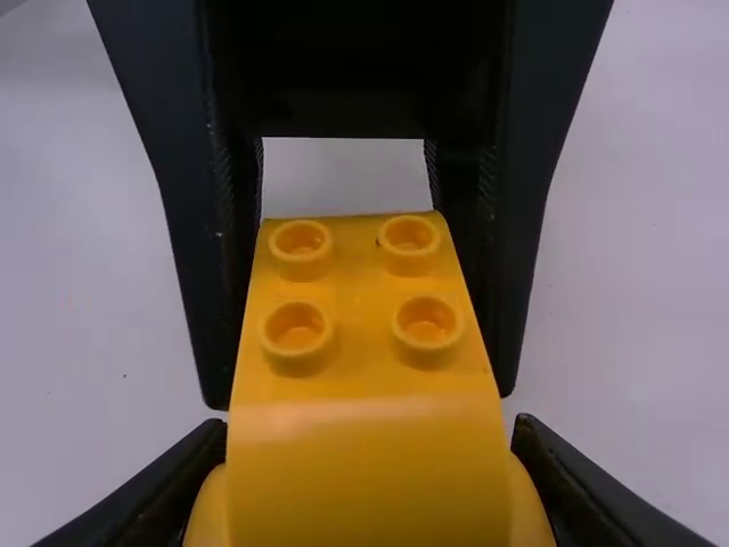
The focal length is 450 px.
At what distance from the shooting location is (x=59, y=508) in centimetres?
9.8

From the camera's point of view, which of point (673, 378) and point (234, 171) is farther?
point (673, 378)

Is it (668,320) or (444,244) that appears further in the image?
(668,320)

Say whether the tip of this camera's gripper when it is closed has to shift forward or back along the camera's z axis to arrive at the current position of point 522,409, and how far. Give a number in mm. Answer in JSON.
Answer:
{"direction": "forward", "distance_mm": 18}

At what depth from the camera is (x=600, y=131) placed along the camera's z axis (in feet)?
0.686

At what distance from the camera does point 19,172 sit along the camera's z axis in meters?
0.190

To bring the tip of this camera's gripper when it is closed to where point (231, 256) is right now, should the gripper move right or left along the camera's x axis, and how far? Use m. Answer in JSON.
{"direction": "left", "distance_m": 0.022}

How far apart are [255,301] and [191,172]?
2.1 cm

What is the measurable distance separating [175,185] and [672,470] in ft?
0.395

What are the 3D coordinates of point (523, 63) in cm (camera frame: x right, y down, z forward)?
(2.4, -3.3, 6.8)

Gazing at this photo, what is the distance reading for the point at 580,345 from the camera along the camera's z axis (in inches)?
4.97

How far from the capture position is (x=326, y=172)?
0.614 feet

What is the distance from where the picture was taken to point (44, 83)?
0.252 meters

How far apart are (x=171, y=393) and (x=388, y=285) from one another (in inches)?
3.12

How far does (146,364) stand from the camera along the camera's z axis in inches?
4.86

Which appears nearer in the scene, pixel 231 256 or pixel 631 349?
pixel 231 256

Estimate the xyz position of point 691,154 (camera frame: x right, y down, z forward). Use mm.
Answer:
(144, -55, 195)

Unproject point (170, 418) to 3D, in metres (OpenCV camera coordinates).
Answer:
(-0.049, 0.035, 0.112)

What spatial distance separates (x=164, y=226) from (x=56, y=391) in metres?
0.069

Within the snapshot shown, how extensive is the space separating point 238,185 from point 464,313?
0.154ft

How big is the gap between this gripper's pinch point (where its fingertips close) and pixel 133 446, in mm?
59

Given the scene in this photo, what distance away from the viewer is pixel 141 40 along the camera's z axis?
0.063m

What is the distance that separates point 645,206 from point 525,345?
8.9 centimetres

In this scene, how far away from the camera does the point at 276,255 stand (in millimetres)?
67

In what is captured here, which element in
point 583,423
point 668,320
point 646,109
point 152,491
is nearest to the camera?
point 152,491

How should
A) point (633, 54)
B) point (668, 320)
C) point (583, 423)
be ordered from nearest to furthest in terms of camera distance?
point (583, 423), point (668, 320), point (633, 54)

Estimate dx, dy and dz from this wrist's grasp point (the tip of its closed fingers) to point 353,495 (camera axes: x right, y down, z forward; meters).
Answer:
(-0.002, -0.010, -0.043)
